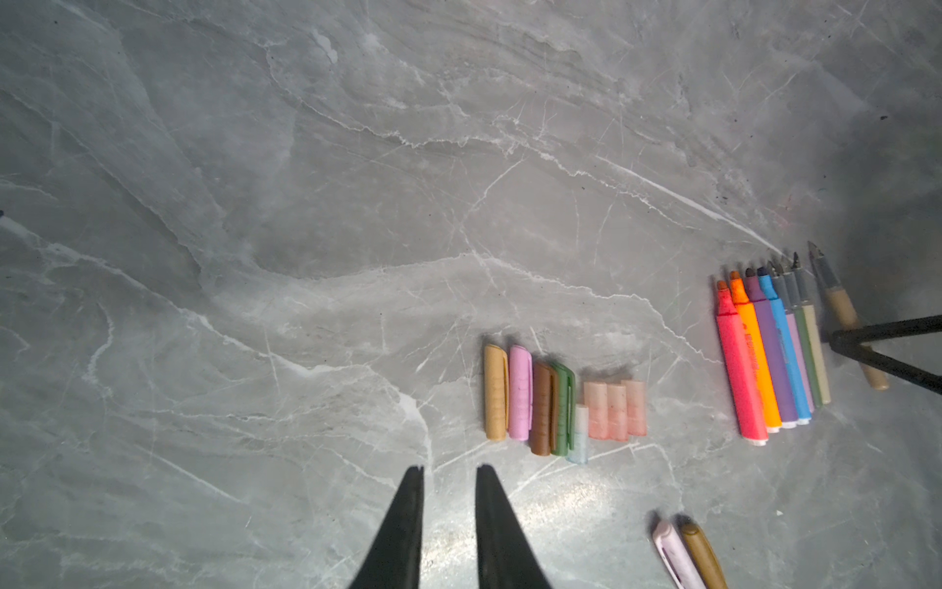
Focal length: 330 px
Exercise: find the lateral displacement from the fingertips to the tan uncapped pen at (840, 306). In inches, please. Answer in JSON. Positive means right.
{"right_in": 14.0}
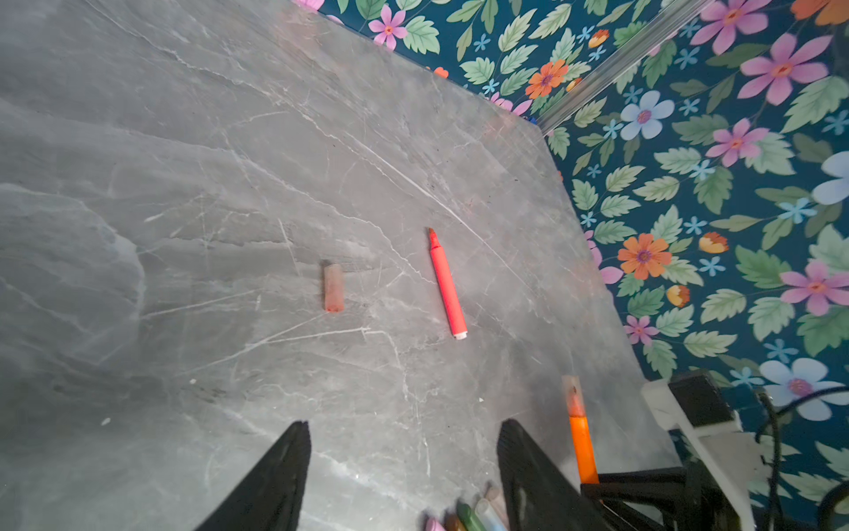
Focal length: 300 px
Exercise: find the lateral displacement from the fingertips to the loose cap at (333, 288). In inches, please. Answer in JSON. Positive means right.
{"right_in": -2.4}
